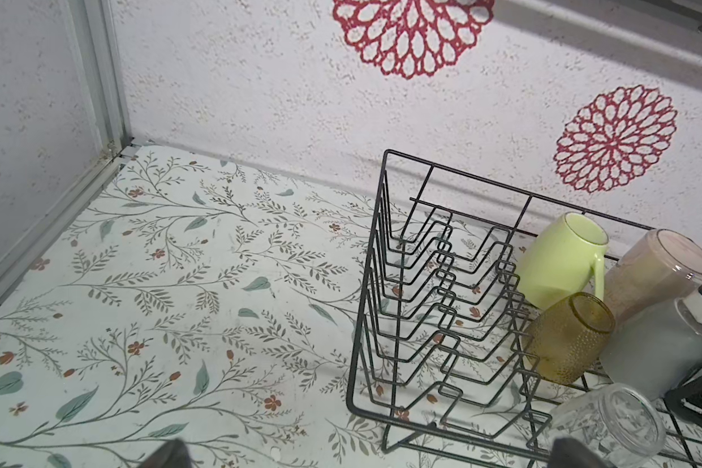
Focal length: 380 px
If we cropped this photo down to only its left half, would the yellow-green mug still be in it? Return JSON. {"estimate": "no"}
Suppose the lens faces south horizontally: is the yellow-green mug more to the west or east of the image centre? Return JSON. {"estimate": "west"}
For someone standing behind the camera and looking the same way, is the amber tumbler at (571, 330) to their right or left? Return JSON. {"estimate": "right"}
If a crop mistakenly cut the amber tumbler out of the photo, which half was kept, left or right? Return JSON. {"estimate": "left"}
